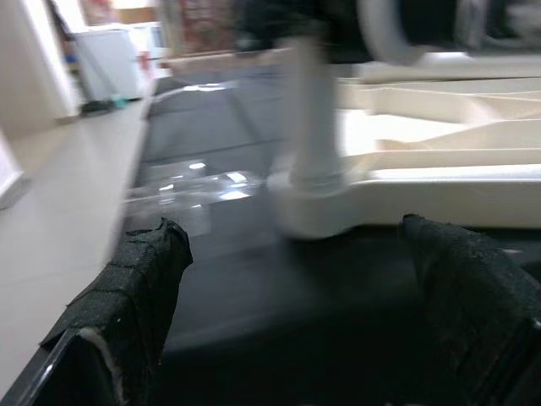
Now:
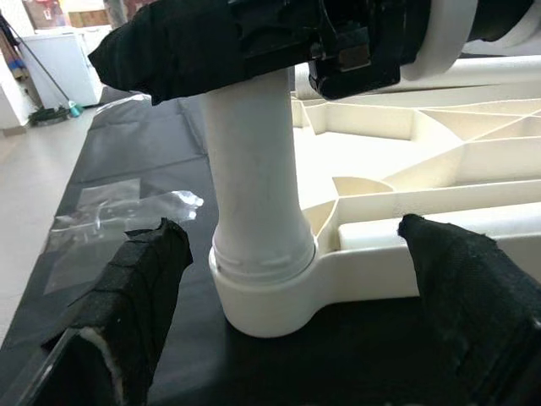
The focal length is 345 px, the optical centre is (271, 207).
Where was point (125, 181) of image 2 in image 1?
[188, 161]
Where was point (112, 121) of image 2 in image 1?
[168, 109]
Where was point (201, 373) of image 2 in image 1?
[275, 318]
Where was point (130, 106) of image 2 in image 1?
[184, 96]
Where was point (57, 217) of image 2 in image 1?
[128, 190]
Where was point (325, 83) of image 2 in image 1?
moved
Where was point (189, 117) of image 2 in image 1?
[243, 108]
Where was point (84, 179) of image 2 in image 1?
[150, 158]
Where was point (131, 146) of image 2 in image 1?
[189, 131]
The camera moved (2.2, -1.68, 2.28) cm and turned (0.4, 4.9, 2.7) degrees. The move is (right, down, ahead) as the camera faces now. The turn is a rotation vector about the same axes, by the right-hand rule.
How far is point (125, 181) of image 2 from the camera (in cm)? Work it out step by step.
Match in image 1: (188, 161)
Lens distortion: small
Without the rotation = (188, 161) rotated by (-0.4, -4.9, -2.7) degrees = (154, 167)
Parallax in x = 154 − 125 = 29 px
Pixels from centre = 154 − 271 = -117 px
Depth = (focal length × move right − pixels from centre × move ahead) ÷ parallax = (345 × 2.2 − (-117) × 2.28) ÷ 29 = (759 − (-266.76)) ÷ 29 = 1025.76 ÷ 29 = 35.4 cm
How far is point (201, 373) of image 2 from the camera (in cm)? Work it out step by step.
Match in image 1: (275, 318)
Lens distortion: small
Without the rotation = (275, 318) rotated by (-0.4, -4.9, -2.7) degrees = (251, 321)
Parallax in y = 321 − 373 = -52 px
Pixels from centre = 321 − 207 = 114 px
Depth = (focal length × move down − pixels from centre × move ahead) ÷ parallax = (345 × (-1.68) − 114 × 2.28) ÷ (-52) = (-579.6 − 259.92) ÷ (-52) = -839.52 ÷ (-52) = 16.1 cm
